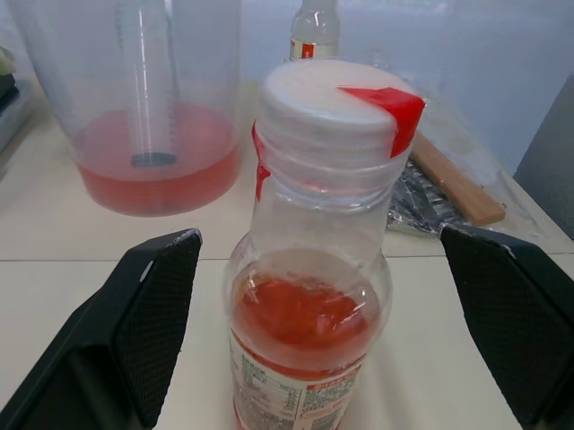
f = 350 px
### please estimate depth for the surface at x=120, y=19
21.8cm.

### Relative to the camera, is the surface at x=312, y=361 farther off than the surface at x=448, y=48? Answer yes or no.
No.

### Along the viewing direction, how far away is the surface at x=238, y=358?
13.6cm.

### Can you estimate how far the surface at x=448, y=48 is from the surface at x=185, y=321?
71.8cm.

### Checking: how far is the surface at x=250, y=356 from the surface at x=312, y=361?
2.4cm.

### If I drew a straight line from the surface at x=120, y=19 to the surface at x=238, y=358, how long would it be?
21.3cm.

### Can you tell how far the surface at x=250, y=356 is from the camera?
12.7cm.

